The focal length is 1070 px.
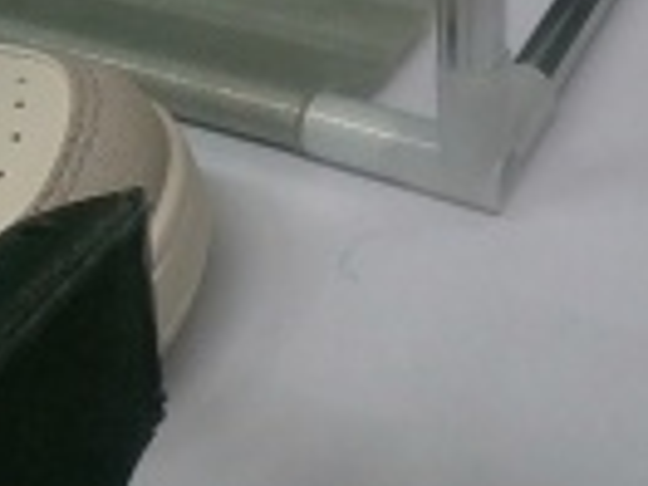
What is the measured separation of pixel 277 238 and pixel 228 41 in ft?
0.173

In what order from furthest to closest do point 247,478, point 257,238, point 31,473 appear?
point 257,238
point 247,478
point 31,473

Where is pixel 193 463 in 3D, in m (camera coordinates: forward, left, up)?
(0.145, 0.017, -0.029)

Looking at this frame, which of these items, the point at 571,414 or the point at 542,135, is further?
the point at 542,135

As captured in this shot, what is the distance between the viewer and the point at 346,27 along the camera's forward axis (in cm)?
20.8

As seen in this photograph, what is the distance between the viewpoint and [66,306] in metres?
0.081

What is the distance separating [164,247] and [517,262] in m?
0.054

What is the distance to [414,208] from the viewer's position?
0.573 ft

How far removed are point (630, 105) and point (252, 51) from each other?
7.2cm

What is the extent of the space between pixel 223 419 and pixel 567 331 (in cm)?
5.0

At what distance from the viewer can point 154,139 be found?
0.152 metres

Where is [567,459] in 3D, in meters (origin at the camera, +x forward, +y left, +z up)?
(0.138, -0.032, -0.028)

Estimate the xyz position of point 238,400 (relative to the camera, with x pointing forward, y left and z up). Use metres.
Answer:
(0.152, 0.011, -0.022)

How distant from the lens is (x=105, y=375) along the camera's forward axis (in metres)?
0.089

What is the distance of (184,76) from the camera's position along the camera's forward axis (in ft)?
0.643

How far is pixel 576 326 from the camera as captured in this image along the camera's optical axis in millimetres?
153

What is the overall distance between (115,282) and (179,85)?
0.110 metres

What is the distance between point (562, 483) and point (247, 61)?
10.4cm

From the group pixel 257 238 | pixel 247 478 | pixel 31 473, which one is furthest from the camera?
pixel 257 238

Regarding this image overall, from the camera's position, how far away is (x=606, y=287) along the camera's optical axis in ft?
0.519

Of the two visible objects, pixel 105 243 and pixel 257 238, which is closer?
pixel 105 243

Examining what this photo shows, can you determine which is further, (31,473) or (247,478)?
(247,478)

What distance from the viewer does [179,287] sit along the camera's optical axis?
0.492 feet
